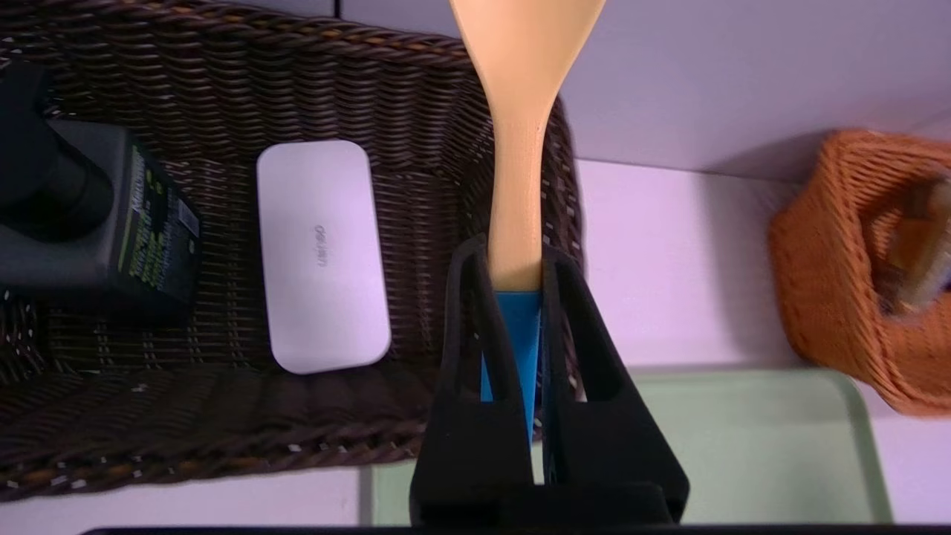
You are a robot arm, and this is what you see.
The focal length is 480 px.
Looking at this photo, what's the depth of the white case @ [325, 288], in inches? Approximately 10.3 in.
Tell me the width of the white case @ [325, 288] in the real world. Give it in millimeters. 63 mm wide.
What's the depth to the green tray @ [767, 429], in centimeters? It's about 35.9 cm away.
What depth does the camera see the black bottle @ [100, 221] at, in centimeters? Its depth is about 17.0 cm.
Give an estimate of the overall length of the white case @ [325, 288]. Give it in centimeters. Around 13.4 cm long.
